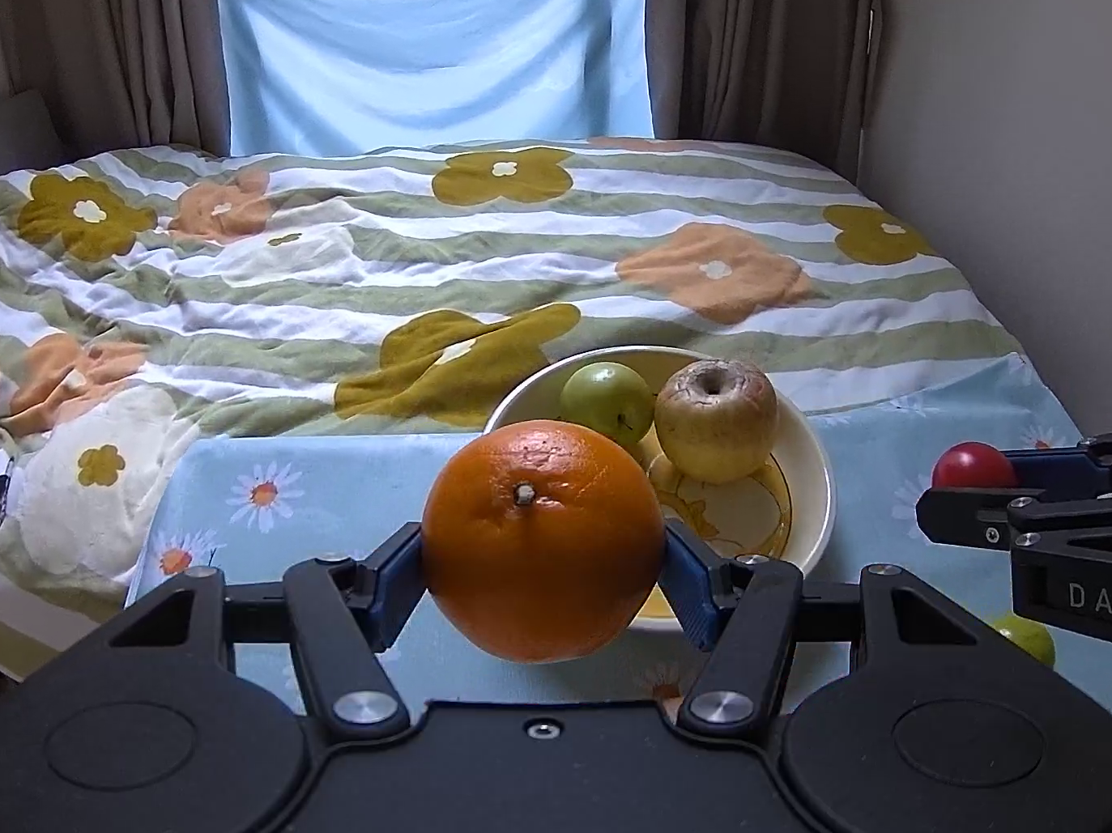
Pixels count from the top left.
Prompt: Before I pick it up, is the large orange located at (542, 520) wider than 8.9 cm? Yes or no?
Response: no

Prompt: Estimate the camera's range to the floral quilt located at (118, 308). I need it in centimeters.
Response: Estimated at 84.5 cm.

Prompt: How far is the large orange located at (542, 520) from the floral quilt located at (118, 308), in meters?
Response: Just about 1.042 m.

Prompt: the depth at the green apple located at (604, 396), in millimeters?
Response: Somewhere near 344 mm.

